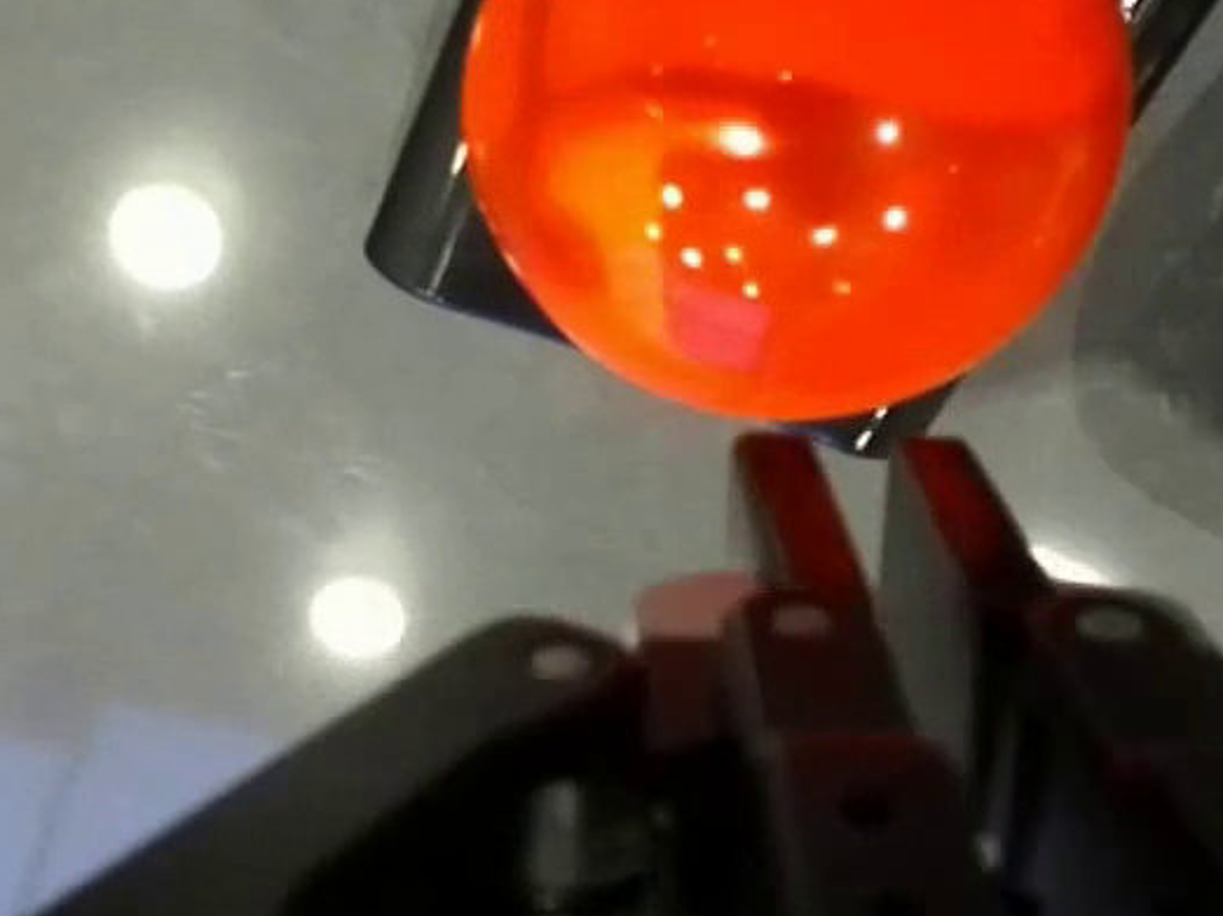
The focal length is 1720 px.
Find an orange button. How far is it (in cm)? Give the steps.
Location: (795, 113)
Edges: (462, 105), (1130, 105)
Size in pixels = 1130 − 462 = 668 px
Physical size ≈ 8.7 cm
Distance = focal length × physical size / size in pixels = 1720 × 8.7 / 668 = 22.4 cm
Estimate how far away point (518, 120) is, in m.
0.225
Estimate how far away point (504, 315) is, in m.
0.280
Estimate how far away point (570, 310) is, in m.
0.236
